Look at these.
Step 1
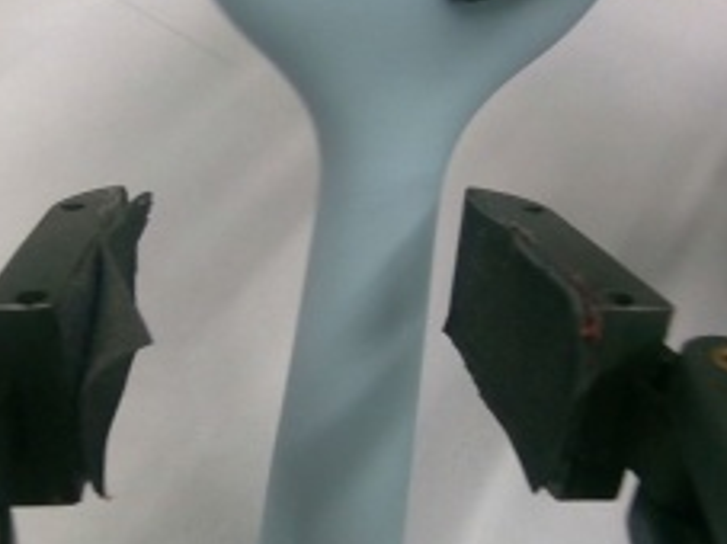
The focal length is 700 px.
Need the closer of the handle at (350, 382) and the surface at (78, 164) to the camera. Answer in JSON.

{"answer": "handle at (350, 382)"}

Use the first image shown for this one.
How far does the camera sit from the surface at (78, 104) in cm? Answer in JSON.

{"answer_cm": 21.6}

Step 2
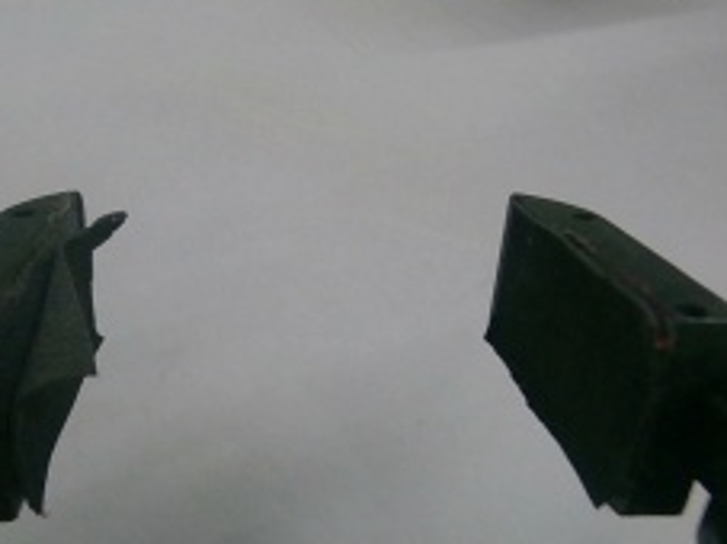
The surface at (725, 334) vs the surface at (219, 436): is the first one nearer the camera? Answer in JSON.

{"answer": true}

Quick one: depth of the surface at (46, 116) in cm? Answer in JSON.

{"answer_cm": 20.4}

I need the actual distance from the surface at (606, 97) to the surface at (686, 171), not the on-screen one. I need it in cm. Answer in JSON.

{"answer_cm": 4.5}

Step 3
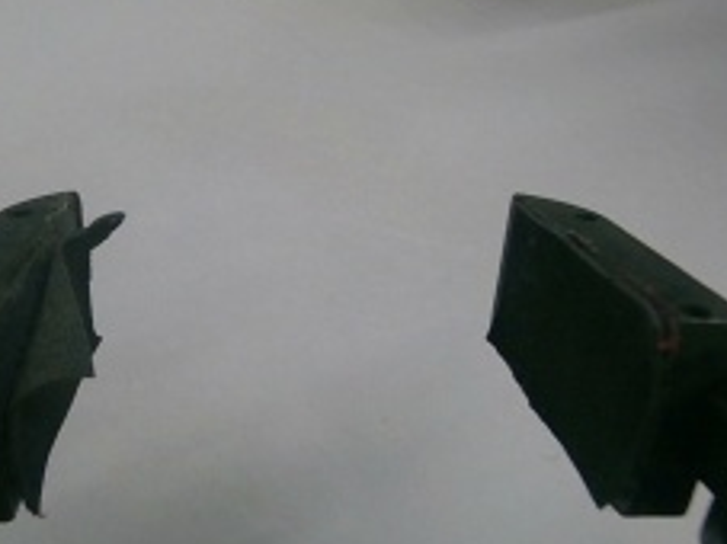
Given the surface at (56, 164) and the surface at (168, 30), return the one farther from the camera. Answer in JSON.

{"answer": "surface at (168, 30)"}

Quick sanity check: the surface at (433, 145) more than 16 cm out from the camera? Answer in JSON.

{"answer": true}

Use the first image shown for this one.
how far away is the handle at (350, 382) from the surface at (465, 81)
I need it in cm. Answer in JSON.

{"answer_cm": 5.2}

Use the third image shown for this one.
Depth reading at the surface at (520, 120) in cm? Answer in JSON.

{"answer_cm": 26.1}

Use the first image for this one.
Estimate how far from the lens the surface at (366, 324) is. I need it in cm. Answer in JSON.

{"answer_cm": 11.8}

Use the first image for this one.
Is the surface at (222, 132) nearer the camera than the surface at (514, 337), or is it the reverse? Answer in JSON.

{"answer": "surface at (514, 337)"}

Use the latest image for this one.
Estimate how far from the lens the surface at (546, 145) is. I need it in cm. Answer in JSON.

{"answer_cm": 25.3}

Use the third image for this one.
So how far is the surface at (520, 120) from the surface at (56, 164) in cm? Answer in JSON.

{"answer_cm": 16.1}

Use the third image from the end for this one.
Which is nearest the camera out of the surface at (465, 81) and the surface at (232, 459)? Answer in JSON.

{"answer": "surface at (465, 81)"}

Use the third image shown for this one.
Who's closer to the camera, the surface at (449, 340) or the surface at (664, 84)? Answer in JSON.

{"answer": "surface at (449, 340)"}

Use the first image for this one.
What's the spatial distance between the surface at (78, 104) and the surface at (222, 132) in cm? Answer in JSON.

{"answer_cm": 4.8}

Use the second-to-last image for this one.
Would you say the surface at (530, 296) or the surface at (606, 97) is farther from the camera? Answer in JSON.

{"answer": "surface at (606, 97)"}

